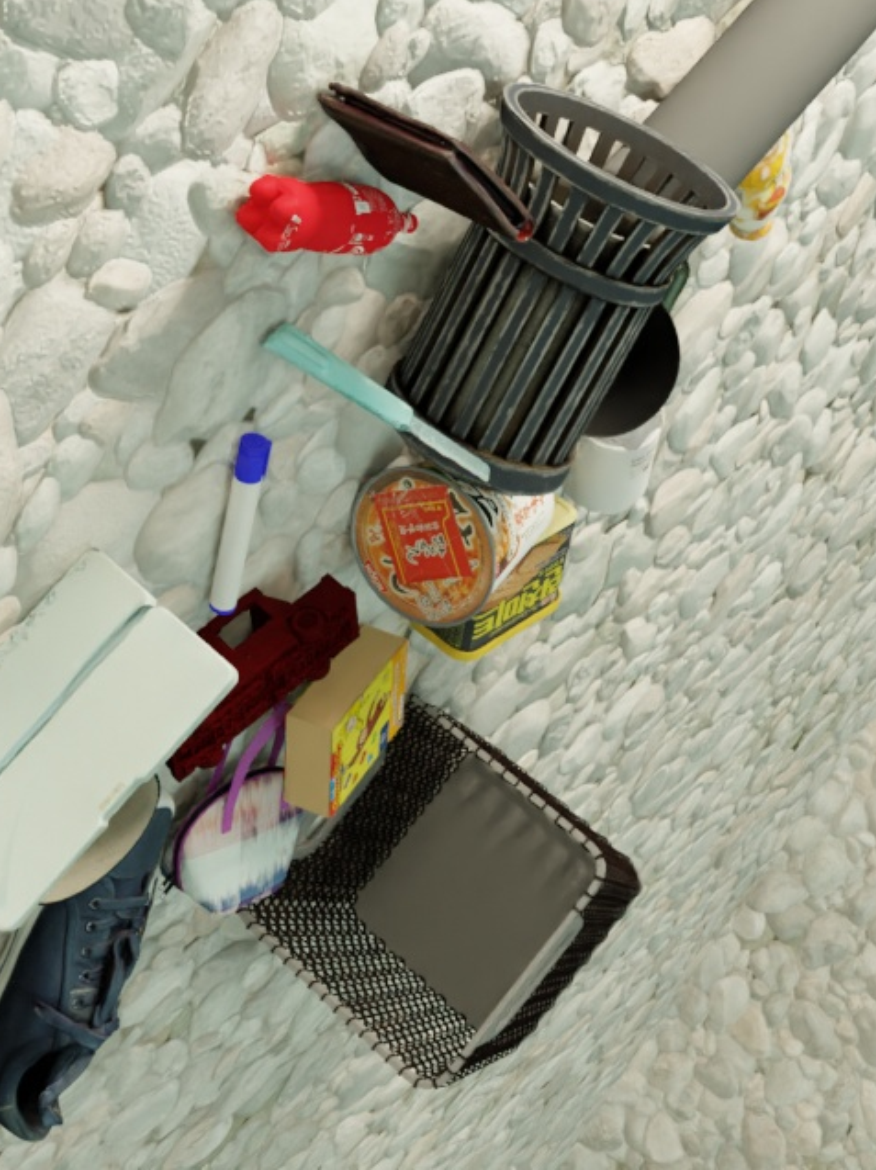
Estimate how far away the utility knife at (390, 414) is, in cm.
105.2
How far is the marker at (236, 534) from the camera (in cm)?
111.1
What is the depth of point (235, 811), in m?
1.273
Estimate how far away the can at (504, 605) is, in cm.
138.1
